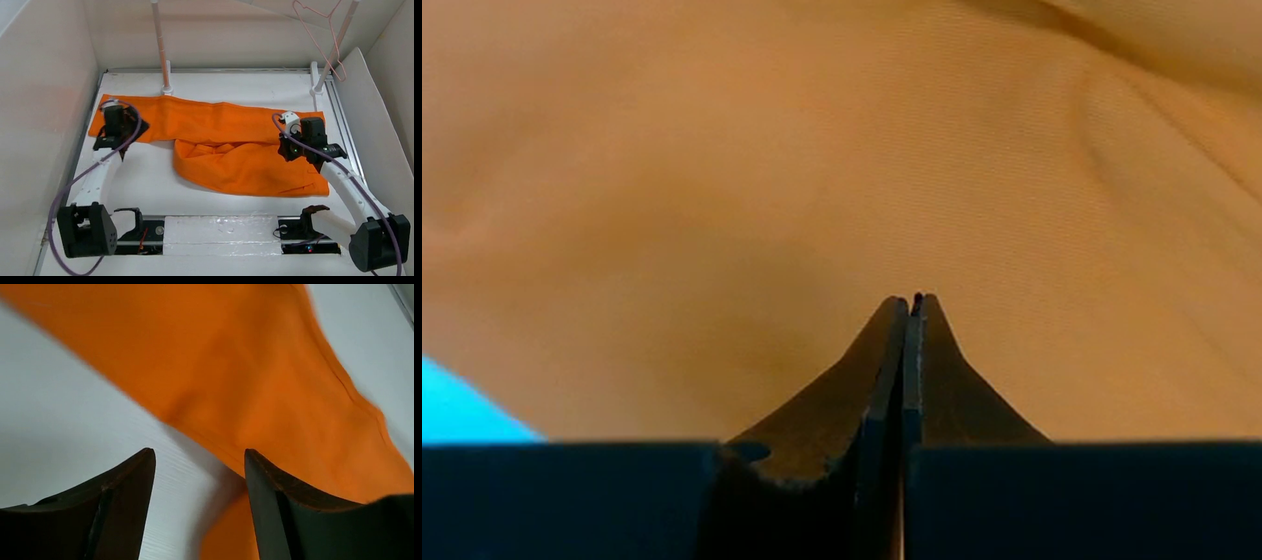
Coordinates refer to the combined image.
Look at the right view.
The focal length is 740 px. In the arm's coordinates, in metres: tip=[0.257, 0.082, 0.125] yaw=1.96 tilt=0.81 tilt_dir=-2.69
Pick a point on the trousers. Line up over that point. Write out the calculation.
Trousers: at (898, 46)
Going straight down, the gripper lands at: (944, 257)
Offset right in the image: about -0.014 m
Offset up in the image: about 0.071 m
Image right, in the arm's axes = (cos(yaw), sin(yaw)) = (cos(1.96), sin(1.96)) = (-0.379, 0.925)
Image up, in the arm's axes = (-sin(yaw), cos(yaw)) = (-0.925, -0.379)
Move = offset right * image right + offset up * image up = -0.014 * (-0.379, 0.925) + 0.071 * (-0.925, -0.379) = (-0.060, -0.040) m
Goal = tip + move = (0.257, 0.082) + (-0.060, -0.040) = (0.197, 0.042) m
Distance to move = sqrt((-0.060)^2 + (-0.040)^2) = 0.072 m
Lined up before the move (within 0.02 m)? 0.072 >= 0.02, so no
